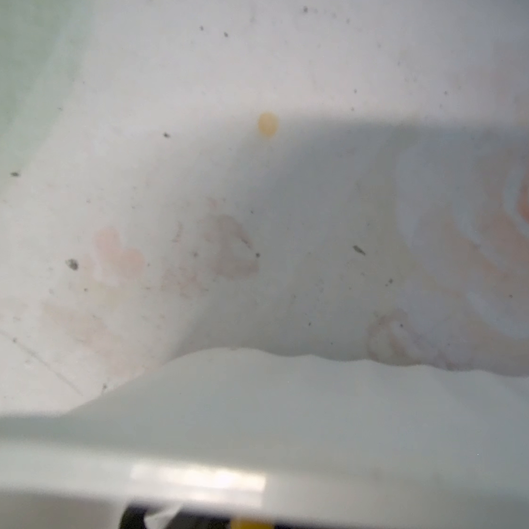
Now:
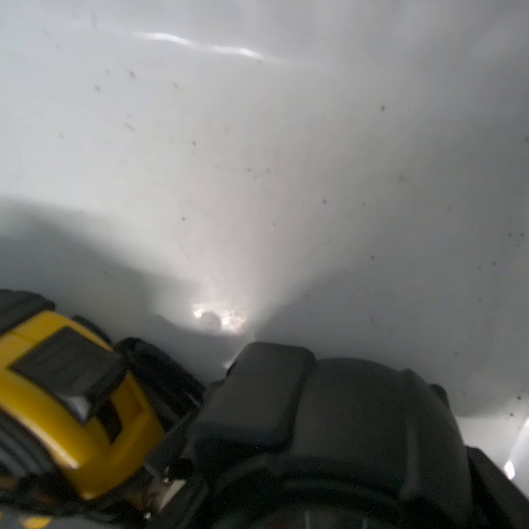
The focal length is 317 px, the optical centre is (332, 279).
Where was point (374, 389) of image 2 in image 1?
moved
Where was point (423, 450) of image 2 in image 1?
moved
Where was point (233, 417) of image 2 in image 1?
moved
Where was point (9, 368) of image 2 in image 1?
out of view
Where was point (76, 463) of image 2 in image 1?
out of view
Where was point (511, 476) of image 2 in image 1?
out of view
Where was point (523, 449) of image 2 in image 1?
out of view
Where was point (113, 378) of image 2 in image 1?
out of view
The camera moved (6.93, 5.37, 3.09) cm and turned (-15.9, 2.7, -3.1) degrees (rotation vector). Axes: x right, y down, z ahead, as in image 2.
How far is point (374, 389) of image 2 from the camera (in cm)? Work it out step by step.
Match in image 1: it moved, so can't triangulate
Estimated depth ≈ 7.7 cm
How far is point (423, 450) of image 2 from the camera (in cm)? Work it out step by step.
Match in image 1: it moved, so can't triangulate
Estimated depth ≈ 6.5 cm
